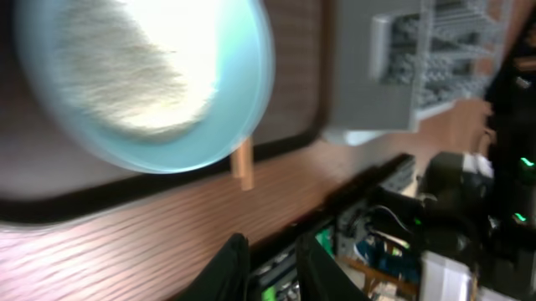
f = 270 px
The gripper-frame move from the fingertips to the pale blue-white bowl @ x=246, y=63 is 16 mm to the left, 43 mm up and 131 mm forward.
